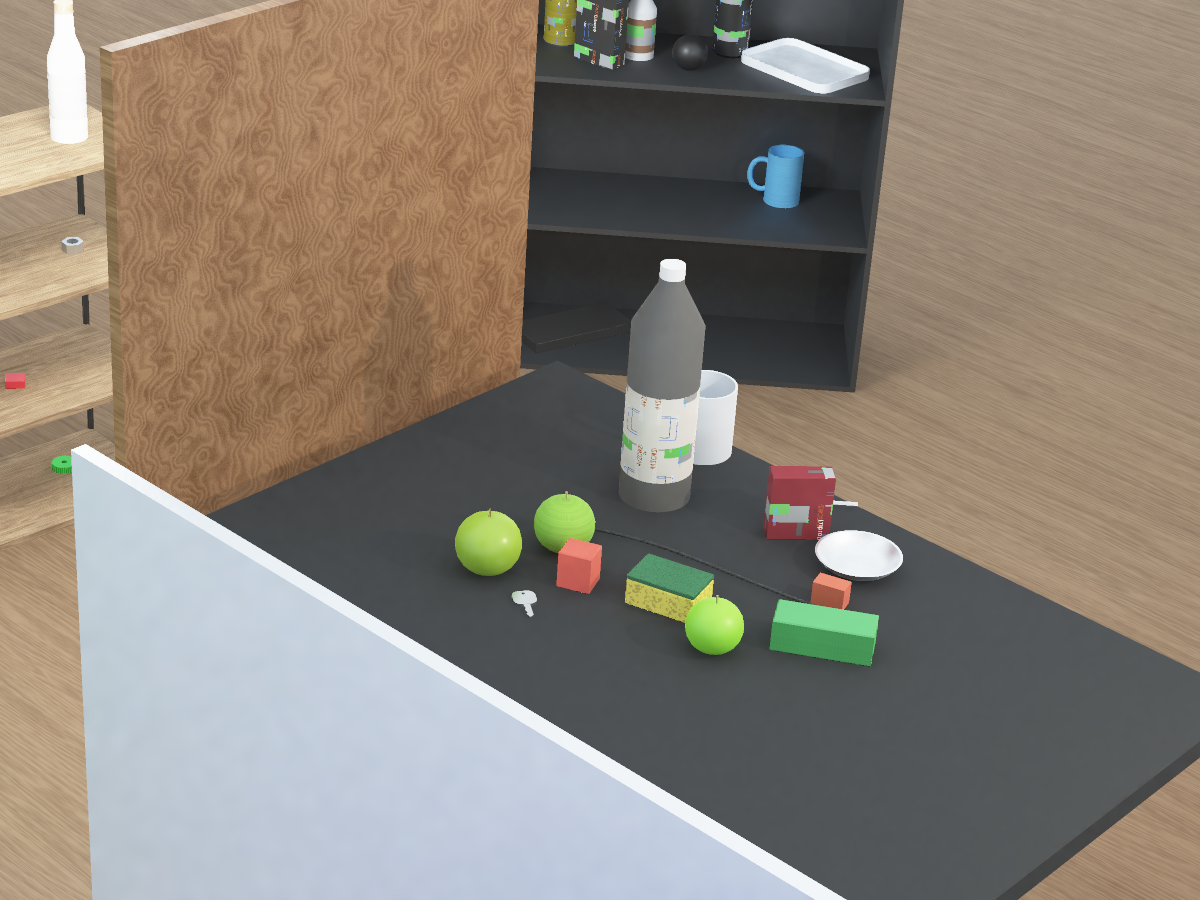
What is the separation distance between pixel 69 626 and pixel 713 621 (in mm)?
1631

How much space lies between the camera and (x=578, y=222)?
4.82m

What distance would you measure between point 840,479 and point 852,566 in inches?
65.74

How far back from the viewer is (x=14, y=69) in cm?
614.2

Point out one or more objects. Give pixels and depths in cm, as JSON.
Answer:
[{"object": "bottle", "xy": [662, 395], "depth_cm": 299.3}]

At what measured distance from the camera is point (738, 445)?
473.3 cm

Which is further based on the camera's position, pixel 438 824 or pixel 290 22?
pixel 290 22

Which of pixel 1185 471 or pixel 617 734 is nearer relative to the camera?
pixel 617 734

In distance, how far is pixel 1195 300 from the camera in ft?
17.74

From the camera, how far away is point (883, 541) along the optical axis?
118.46 inches

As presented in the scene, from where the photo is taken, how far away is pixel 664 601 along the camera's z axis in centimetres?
286.1

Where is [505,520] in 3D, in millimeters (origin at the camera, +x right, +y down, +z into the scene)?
(-108, 81, 2903)

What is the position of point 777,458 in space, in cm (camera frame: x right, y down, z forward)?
(32.9, 1.6, 469.9)

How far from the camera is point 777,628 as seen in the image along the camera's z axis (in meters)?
2.81

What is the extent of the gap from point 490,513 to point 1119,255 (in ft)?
9.89

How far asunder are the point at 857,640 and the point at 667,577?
0.755 ft

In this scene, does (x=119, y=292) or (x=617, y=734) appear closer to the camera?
(x=617, y=734)

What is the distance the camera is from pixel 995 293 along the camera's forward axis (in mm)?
5377
